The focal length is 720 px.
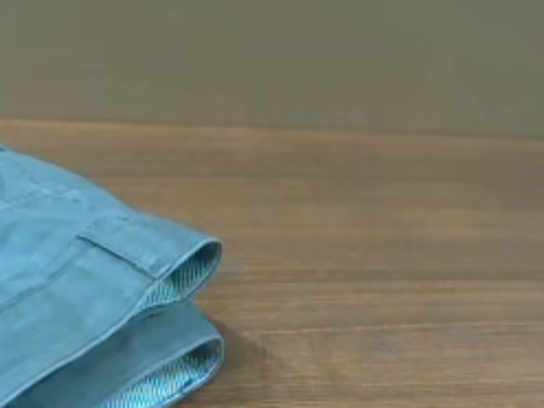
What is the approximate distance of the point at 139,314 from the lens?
0.315 meters

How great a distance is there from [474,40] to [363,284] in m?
0.285

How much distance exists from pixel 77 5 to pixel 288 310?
1.011 ft

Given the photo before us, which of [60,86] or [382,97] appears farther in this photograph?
[382,97]

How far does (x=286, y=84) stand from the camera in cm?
62.2

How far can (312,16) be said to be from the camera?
593 millimetres

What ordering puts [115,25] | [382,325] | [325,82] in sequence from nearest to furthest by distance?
1. [382,325]
2. [115,25]
3. [325,82]

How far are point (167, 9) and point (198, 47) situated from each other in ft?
0.130

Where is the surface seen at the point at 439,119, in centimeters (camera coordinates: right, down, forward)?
(15.3, -7.7, 66.3)

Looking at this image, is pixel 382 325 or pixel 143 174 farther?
pixel 143 174

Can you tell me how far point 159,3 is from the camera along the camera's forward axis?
0.569 metres

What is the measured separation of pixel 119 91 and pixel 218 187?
140 millimetres

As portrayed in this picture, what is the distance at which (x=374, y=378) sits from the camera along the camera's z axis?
37.5 centimetres

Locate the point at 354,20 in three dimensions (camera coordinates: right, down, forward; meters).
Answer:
(0.068, -0.152, 0.601)

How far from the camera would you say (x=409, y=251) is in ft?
1.601

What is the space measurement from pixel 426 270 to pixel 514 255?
0.074 metres

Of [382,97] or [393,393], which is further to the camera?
[382,97]

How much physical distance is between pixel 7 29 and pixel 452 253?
0.383m

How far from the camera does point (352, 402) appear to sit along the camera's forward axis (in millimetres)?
358

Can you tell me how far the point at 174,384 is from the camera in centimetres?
32.2

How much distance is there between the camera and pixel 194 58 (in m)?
0.598

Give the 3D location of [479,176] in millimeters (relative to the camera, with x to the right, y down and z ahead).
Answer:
(173, -23, 605)

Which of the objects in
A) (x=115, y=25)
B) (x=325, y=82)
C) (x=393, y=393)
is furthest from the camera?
(x=325, y=82)
